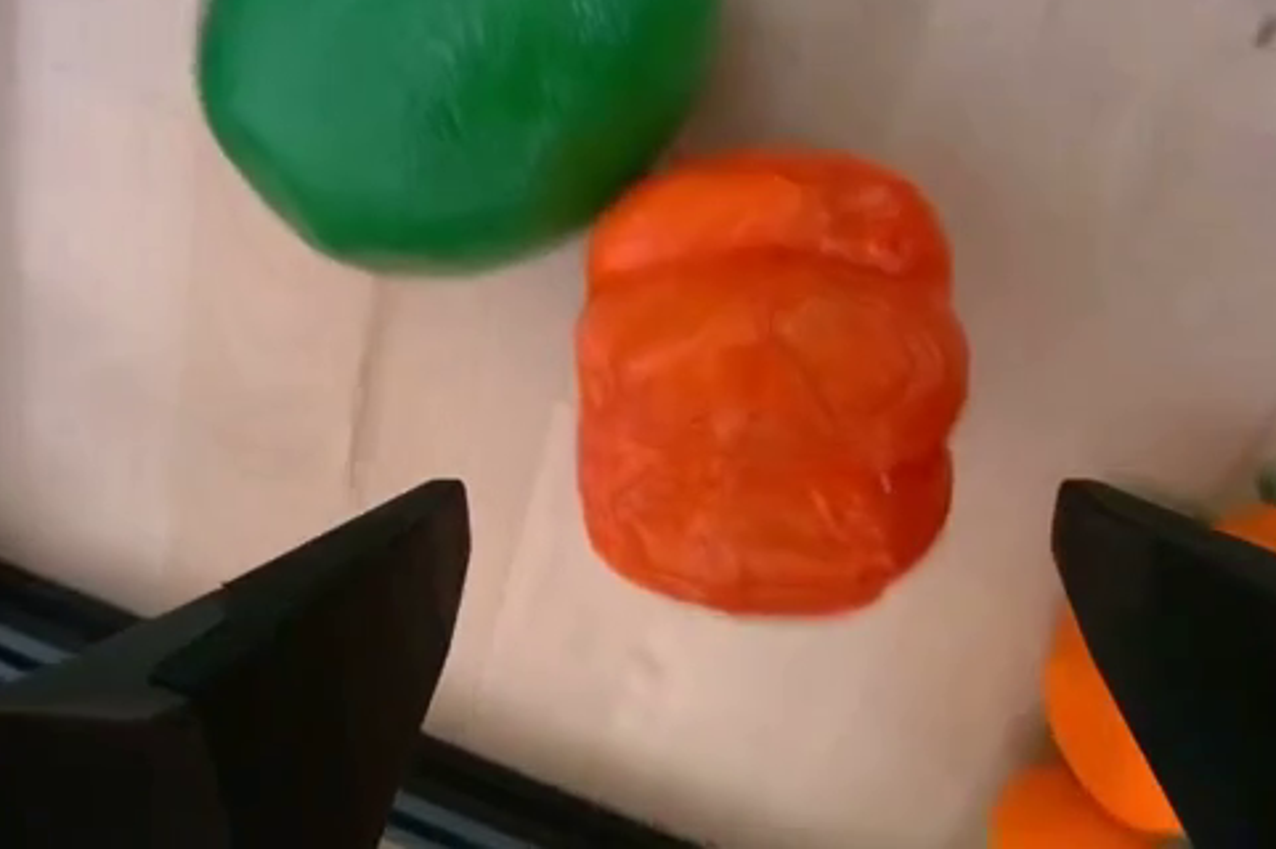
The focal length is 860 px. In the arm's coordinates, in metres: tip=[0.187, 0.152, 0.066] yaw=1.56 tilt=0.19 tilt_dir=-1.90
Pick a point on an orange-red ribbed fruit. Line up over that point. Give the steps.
Orange-red ribbed fruit: at (770, 383)
Where the gripper would land: (776, 503)
Offset right in the picture: about -0.001 m
Offset up in the picture: about 0.017 m
Picture right, in the arm's axes = (cos(yaw), sin(yaw)) = (cos(1.56), sin(1.56)) = (0.011, 1.000)
Picture up, in the arm's axes = (-sin(yaw), cos(yaw)) = (-1.000, 0.011)
Move = offset right * picture right + offset up * picture up = -0.001 * (0.011, 1.000) + 0.017 * (-1.000, 0.011) = (-0.017, -0.001) m
New position = tip + move = (0.187, 0.152) + (-0.017, -0.001) = (0.170, 0.151) m
Length of the move = sqrt((-0.017)^2 + (-0.001)^2) = 0.017 m
Lined up before the move (within 0.02 m)? 0.017 < 0.02, so yes
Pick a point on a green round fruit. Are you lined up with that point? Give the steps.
Green round fruit: at (454, 67)
Where the gripper would land: (776, 503)
Offset right in the picture: about -0.045 m
Offset up in the picture: about 0.057 m
Picture right, in the arm's axes = (cos(yaw), sin(yaw)) = (cos(1.56), sin(1.56)) = (0.011, 1.000)
Picture up, in the arm's axes = (-sin(yaw), cos(yaw)) = (-1.000, 0.011)
Move = offset right * picture right + offset up * picture up = -0.045 * (0.011, 1.000) + 0.057 * (-1.000, 0.011) = (-0.057, -0.044) m
New position = tip + move = (0.187, 0.152) + (-0.057, -0.044) = (0.130, 0.108) m
Length of the move = sqrt((-0.057)^2 + (-0.044)^2) = 0.072 m
Lined up (within 0.02 m)? 0.072 >= 0.02, so no
